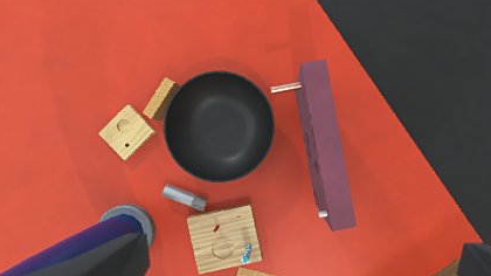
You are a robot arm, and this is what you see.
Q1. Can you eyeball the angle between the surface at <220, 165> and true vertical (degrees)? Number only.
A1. 48

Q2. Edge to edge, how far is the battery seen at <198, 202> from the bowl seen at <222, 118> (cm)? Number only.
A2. 4

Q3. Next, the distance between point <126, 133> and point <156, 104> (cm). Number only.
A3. 8

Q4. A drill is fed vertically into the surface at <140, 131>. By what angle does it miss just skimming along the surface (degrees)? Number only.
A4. 90

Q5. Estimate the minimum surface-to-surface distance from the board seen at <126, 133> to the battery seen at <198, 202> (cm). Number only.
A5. 7

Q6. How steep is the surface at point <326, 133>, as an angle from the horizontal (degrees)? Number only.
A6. 0

